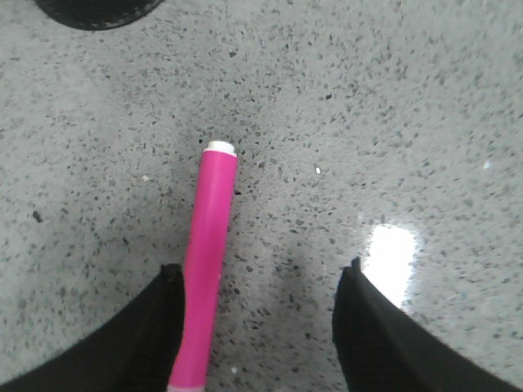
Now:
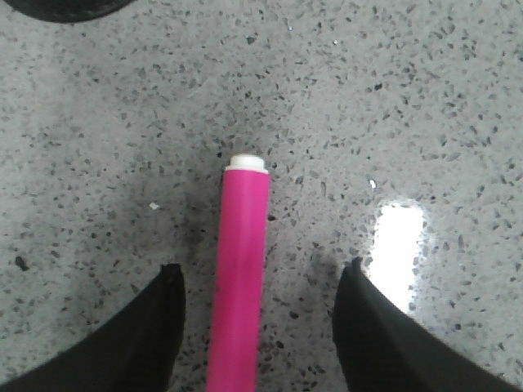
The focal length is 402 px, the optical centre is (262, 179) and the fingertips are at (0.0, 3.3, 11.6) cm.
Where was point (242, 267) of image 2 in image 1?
[209, 225]
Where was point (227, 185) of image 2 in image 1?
[203, 163]
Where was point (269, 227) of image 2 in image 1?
[235, 200]
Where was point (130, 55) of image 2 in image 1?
[136, 59]
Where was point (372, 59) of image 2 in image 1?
[325, 75]
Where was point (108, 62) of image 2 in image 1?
[119, 63]
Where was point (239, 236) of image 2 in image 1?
[209, 205]
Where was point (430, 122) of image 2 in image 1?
[366, 126]
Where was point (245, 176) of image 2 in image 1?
[218, 157]
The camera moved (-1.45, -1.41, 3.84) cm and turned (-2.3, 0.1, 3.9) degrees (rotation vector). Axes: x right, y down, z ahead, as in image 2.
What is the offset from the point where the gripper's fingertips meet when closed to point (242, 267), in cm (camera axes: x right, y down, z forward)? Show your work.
Same point in image 1: (209, 225)
Lens distortion: small
With the camera's turn undone = (209, 225) rotated by (2.3, -0.1, -3.9) degrees = (211, 212)
Parallax in y = 212 − 267 = -55 px
Pixels from centre = 212 − 179 = 33 px
Depth = (focal length × move down − pixels from centre × move ahead) / parallax = (402 × (-1.41) − 33 × 3.84) / (-55) = (-566.82 − 126.72) / (-55) = -693.54 / (-55) = 12.6 cm
Right of the camera = (x − centre x) × depth / focal length = (242 − 262) × 12.6 / 402 = -0.6 cm
Down from the camera = (y − centre y) × depth / focal length = (267 − 179) × 12.6 / 402 = 2.8 cm
Offset = (right, down, depth) − fingertips = (-0.6, 2.8, 12.6) − (0.0, 3.3, 11.6) = (-0.6, -0.5, 1.0) cm
Would the fingertips close on that exact spot? maybe
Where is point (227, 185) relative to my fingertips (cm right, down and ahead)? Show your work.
Same point in image 1: (203, 163)
Lens distortion: small
With the camera's turn undone = (203, 163) rotated by (2.3, -0.1, -3.9) degrees = (201, 151)
Parallax in y = 151 − 185 = -34 px
Pixels from centre = 151 − 179 = -28 px
Depth = (focal length × move down − pixels from centre × move ahead) / parallax = (402 × (-1.41) − (-28) × 3.84) / (-34) = (-566.82 − (-107.52)) / (-34) = -459.3 / (-34) = 13.5 cm
Right of the camera = (x − centre x) × depth / focal length = (227 − 262) × 13.5 / 402 = -1.2 cm
Down from the camera = (y − centre y) × depth / focal length = (185 − 179) × 13.5 / 402 = 0.2 cm
Offset = (right, down, depth) − fingertips = (-1.2, 0.2, 13.5) − (0.0, 3.3, 11.6) = (-1.2, -3.1, 1.9) cm
Would the fingertips close on that exact spot? no
